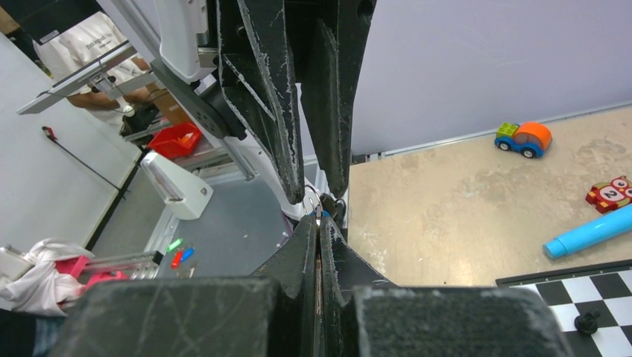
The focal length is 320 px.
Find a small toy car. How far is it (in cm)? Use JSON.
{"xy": [525, 139], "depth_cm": 64.3}
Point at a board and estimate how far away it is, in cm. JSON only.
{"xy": [577, 290], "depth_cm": 45.9}
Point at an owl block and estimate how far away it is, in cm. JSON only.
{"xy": [609, 195], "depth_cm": 53.2}
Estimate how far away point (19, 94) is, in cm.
218.2
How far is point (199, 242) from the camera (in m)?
0.833
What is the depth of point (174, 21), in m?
0.321
